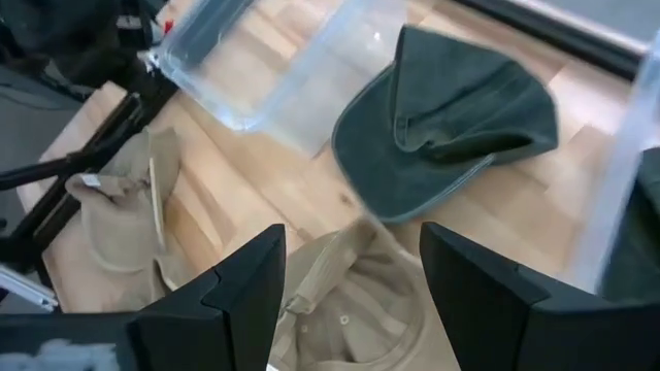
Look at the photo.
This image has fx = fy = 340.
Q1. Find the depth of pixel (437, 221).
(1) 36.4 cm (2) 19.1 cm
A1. (1) 36.4 cm

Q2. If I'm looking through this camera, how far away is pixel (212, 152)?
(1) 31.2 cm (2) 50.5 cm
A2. (2) 50.5 cm

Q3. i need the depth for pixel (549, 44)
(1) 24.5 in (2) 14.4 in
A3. (2) 14.4 in

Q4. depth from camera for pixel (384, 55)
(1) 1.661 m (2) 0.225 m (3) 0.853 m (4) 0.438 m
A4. (4) 0.438 m

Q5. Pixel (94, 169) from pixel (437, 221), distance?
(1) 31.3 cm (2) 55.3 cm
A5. (2) 55.3 cm

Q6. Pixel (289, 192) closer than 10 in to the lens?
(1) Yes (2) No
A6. (2) No

